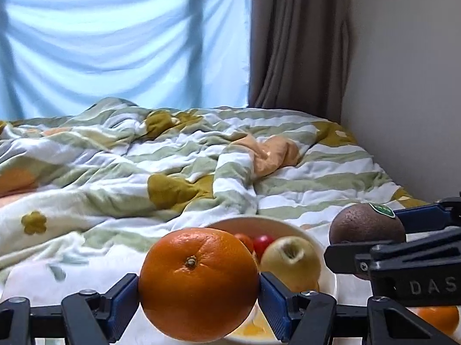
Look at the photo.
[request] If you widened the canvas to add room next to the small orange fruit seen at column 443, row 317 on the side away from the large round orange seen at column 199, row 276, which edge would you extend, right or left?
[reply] Right
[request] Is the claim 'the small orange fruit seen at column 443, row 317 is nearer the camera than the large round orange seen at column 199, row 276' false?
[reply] Yes
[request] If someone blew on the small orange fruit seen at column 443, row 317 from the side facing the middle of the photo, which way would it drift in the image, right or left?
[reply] Right
